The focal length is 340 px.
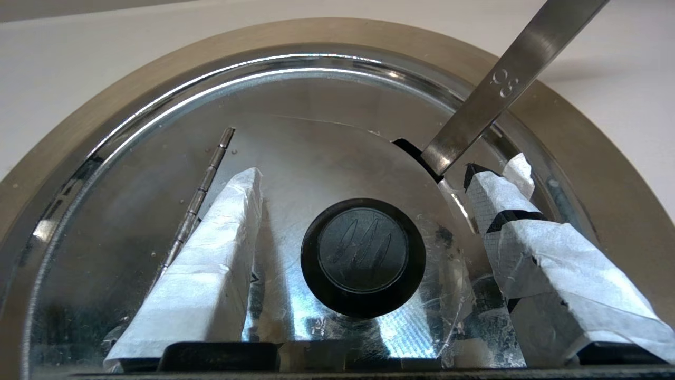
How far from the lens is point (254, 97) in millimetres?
181

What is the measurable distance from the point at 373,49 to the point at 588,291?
0.15m

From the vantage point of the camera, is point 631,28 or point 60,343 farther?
point 631,28

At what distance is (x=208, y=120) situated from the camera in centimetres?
17.5

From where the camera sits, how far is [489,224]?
10.4cm

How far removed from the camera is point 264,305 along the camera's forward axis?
12.5 cm

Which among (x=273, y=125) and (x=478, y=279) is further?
(x=273, y=125)

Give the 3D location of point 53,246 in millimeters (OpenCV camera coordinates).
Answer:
(-122, 24, 144)

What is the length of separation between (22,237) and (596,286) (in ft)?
0.67

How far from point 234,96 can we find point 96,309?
11.6cm

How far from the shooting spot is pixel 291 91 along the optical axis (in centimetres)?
18.1

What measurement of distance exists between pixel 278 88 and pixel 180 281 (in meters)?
0.13

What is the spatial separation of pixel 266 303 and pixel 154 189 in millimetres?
78

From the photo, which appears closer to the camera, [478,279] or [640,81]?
[478,279]

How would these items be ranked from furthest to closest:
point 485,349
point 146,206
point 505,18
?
point 505,18
point 146,206
point 485,349

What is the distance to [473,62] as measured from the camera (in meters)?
0.18

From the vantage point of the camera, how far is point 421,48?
186 mm

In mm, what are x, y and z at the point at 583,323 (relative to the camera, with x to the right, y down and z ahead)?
(46, 25, 64)

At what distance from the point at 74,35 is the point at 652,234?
1.066 ft

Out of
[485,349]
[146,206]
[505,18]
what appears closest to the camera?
[485,349]

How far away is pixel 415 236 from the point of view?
4.87 inches

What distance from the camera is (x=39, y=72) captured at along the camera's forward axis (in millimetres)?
203

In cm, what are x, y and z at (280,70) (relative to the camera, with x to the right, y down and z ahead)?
(-3.2, -6.5, 18.5)
